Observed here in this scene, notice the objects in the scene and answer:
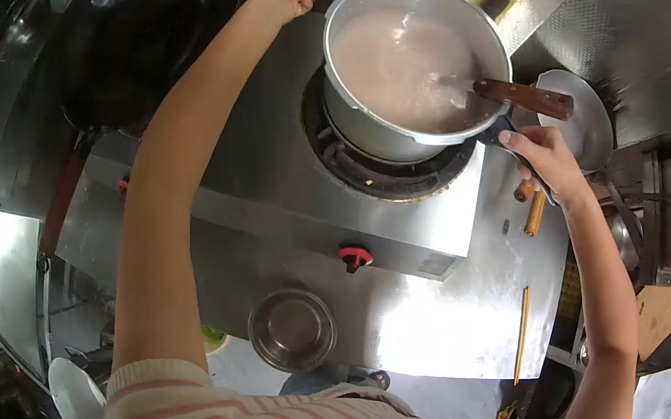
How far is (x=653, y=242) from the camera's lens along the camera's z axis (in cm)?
38.7

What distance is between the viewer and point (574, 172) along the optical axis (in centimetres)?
26.5

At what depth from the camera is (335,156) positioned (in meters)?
0.456

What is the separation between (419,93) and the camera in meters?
0.374

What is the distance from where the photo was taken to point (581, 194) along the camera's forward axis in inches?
10.43

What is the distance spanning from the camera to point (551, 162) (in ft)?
0.897

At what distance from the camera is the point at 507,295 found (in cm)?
59.5

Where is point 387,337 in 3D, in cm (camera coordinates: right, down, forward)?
(10.2, 26.8, 60.7)

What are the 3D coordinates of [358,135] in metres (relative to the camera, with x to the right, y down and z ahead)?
(0.030, -0.101, 0.416)

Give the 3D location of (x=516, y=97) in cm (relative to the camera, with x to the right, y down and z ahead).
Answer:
(19.2, -12.4, 28.2)

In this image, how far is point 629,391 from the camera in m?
0.173

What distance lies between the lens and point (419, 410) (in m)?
1.205
